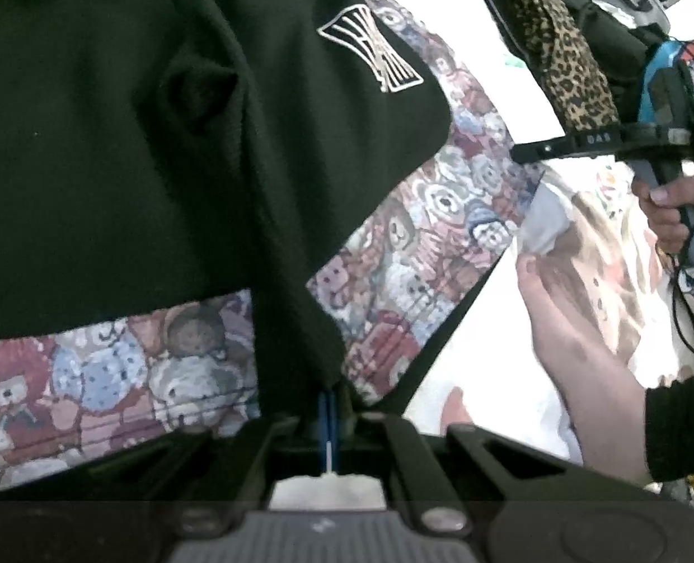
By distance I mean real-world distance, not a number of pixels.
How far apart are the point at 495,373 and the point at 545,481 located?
0.201m

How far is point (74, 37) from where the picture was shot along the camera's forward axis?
0.517 feet

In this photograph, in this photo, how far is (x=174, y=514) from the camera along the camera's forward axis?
0.058m

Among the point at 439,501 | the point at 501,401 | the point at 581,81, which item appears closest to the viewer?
the point at 439,501

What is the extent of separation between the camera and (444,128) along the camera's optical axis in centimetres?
29.2

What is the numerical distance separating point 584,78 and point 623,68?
23.1 centimetres

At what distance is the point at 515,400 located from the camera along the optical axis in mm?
263

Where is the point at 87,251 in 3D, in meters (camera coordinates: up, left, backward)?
(0.014, 0.110, -0.148)

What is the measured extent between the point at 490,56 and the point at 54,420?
49.7cm

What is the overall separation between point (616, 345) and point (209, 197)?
0.423m

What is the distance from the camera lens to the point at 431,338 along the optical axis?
23.7 cm

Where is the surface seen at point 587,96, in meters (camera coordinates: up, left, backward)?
(0.257, -0.336, -0.451)

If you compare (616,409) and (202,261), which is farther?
(616,409)

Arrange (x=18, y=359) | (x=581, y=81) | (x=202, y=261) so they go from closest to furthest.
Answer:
1. (x=18, y=359)
2. (x=202, y=261)
3. (x=581, y=81)

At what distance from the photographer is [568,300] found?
325mm

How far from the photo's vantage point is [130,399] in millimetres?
144

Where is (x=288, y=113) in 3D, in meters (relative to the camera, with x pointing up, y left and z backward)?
(0.092, 0.031, -0.207)

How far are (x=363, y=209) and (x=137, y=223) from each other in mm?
119

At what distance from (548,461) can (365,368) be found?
0.448 ft

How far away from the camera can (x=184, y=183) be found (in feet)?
0.577

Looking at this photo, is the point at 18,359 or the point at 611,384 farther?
the point at 611,384

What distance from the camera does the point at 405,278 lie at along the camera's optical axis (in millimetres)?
235
